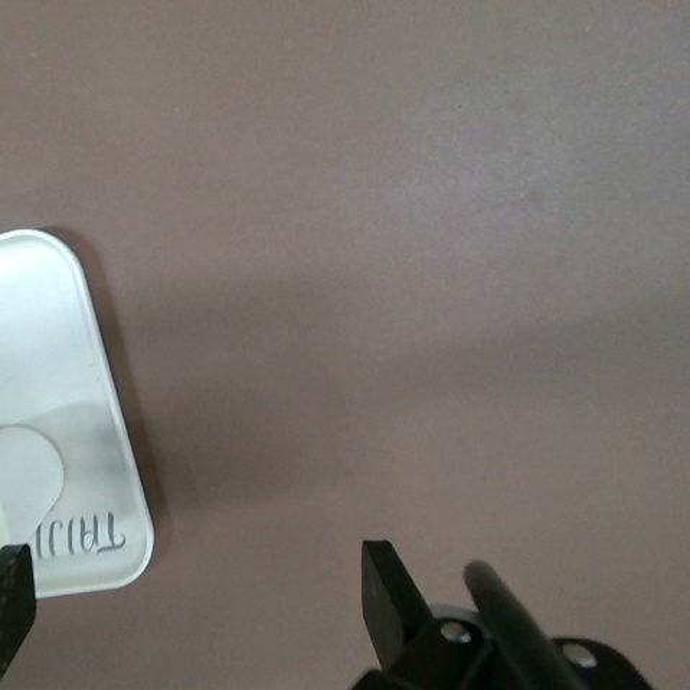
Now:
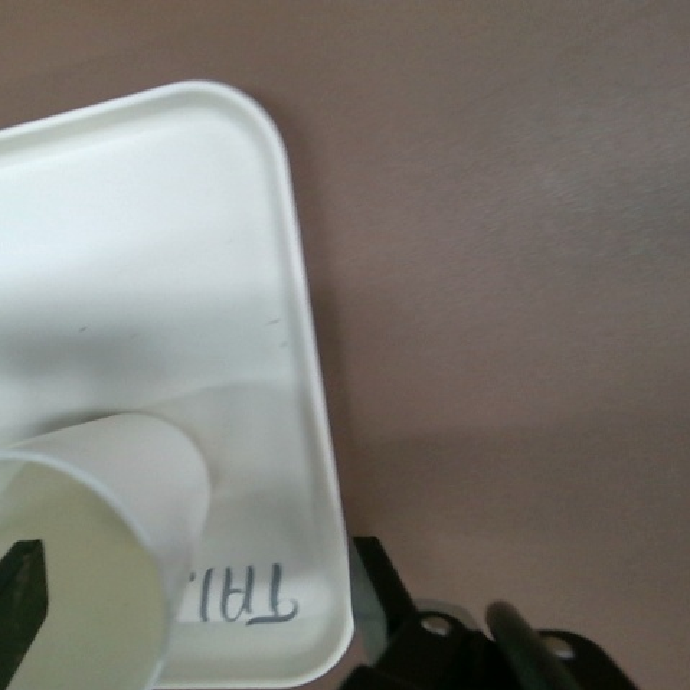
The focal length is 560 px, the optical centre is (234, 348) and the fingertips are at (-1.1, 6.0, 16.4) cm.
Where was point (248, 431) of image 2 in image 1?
[83, 431]
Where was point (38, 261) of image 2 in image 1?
out of view
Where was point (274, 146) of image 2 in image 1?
[73, 264]
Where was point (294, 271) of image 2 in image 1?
[96, 336]
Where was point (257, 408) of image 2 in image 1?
[86, 417]
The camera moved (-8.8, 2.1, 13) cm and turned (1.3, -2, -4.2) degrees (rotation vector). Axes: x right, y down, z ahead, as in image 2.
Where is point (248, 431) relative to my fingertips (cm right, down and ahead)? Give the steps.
Match in image 1: (83, 431)
Lens distortion: small
With the camera's turn undone = (83, 431) rotated by (-1.3, 2, 4.2) degrees = (97, 433)
Shift in x = 97 − 248 = -151 px
Pixels from centre = 97 − 234 = -137 px
Depth = (focal length × move right − pixels from centre × move ahead) ÷ shift = (560 × (-8.8) − (-137) × 13) ÷ (-151) = (-4928 − (-1781)) ÷ (-151) = -3147 ÷ (-151) = 20.8 cm
Right of the camera = (x − centre x) × depth ÷ focal length = (248 − 234) × 20.8 ÷ 560 = 0.5 cm
Down from the camera = (y − centre y) × depth ÷ focal length = (431 − 348) × 20.8 ÷ 560 = 3.1 cm
From the fingertips = (right, down, depth) − fingertips = (0.5, 3.1, 20.8) − (-1.1, 6.0, 16.4) = (1.6, -2.9, 4.4) cm
Is that point where the fingertips would close? no
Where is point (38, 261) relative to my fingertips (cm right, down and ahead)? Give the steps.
Match in image 1: out of view, so can't triangulate
Estimated depth ≈ 21.4 cm
Right of the camera = (x − centre x) × depth ÷ focal length = (38 − 234) × 21.4 ÷ 560 = -7.5 cm
Down from the camera = (y − centre y) × depth ÷ focal length = (261 − 348) × 21.4 ÷ 560 = -3.3 cm
From the fingertips = (right, down, depth) − fingertips = (-7.5, -3.3, 21.4) − (-1.1, 6.0, 16.4) = (-6.4, -9.3, 5.0) cm
Is that point where the fingertips would close? no
